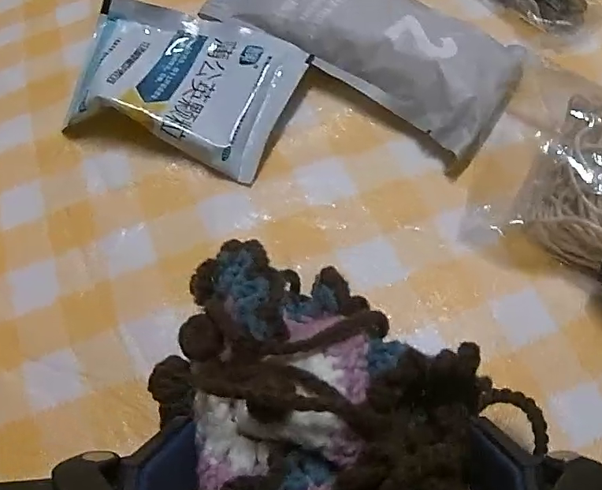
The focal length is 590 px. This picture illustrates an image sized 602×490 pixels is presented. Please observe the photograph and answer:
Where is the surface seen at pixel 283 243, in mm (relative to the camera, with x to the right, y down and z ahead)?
(-6, -1, 210)

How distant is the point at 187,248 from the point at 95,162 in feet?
0.196

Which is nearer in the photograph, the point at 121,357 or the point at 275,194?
the point at 121,357

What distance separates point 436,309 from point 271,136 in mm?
97

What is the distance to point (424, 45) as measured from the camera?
0.760 ft

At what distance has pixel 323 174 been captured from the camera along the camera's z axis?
22.5 centimetres

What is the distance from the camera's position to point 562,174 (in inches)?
7.45

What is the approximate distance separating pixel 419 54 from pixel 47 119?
0.163m

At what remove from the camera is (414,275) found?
0.201 meters

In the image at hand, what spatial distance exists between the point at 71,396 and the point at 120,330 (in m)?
0.029

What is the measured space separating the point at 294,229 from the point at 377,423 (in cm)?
10.1

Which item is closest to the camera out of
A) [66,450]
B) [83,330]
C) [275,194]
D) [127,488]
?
[127,488]

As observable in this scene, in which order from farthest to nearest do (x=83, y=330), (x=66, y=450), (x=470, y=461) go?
(x=83, y=330), (x=66, y=450), (x=470, y=461)

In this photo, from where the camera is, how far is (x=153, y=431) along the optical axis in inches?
6.86

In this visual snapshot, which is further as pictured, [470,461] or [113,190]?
[113,190]

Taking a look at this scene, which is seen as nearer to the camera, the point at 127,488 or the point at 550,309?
the point at 127,488

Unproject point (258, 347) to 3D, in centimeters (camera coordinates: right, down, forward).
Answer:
(-1.0, 2.3, 13.3)

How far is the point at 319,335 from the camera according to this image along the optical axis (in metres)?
0.135

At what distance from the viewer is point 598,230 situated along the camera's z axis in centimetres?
17.9

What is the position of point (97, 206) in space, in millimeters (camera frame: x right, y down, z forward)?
(-79, -16, 220)

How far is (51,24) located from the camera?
27.8 centimetres

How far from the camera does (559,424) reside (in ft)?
0.547

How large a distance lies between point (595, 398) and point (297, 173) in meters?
0.135
